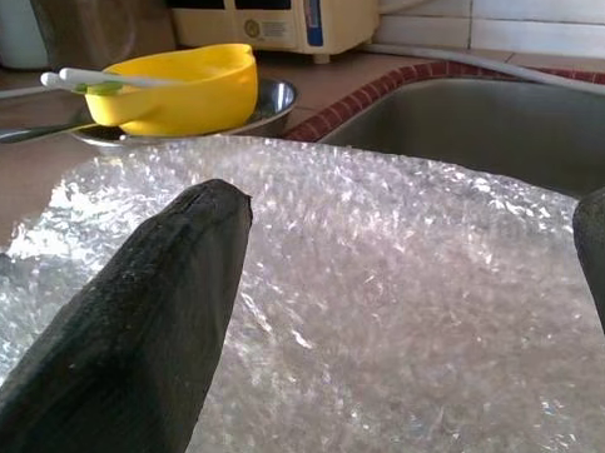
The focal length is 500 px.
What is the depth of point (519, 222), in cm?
18.8
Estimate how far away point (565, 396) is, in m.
0.127
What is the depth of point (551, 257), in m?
0.170
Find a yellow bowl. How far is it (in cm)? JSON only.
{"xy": [214, 99], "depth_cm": 33.2}
